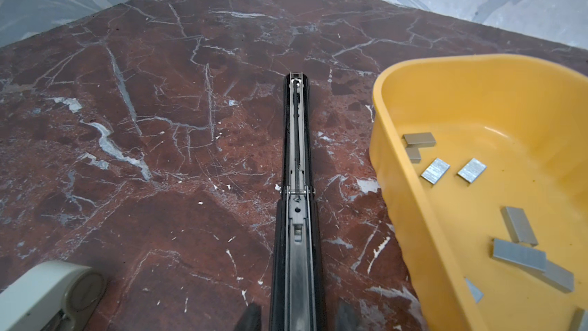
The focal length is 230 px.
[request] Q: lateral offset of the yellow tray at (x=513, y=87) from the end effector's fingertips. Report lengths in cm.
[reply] right by 18.9
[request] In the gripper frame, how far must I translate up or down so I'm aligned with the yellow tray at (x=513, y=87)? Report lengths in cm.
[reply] up by 6.3
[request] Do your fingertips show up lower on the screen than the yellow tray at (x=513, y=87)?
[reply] yes
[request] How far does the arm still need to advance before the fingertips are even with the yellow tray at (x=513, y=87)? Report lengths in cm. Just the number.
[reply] 14.9
